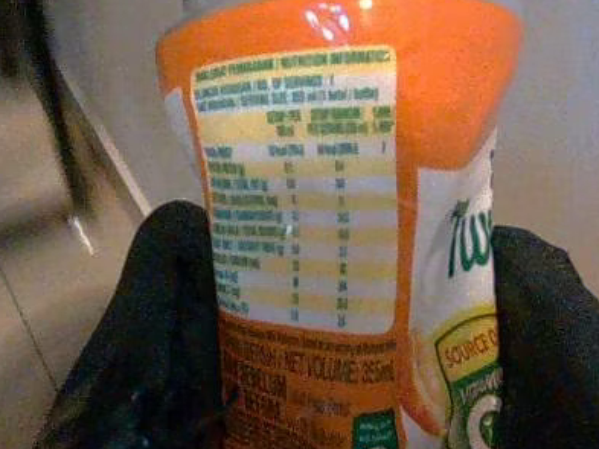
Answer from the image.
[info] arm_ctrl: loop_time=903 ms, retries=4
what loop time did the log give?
the loop time was 903 ms.
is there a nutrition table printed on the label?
yes, there's a nutrition table on the label.
Checking: how far is the point at (346, 5) from my camera right now, in metres?
0.061 meters
Please tell me the depth of the plastic bottle at (345, 245) as seen from the camera. Give it in metres.
0.066 meters
Find the distance between the point at (453, 291) and the camera. Give it in metres.
0.070 meters
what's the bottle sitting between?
two dark gripper fingers
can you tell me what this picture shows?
a blurry close-up of an orange drink bottle with a nutrition label, held between two dark gripper fingers.
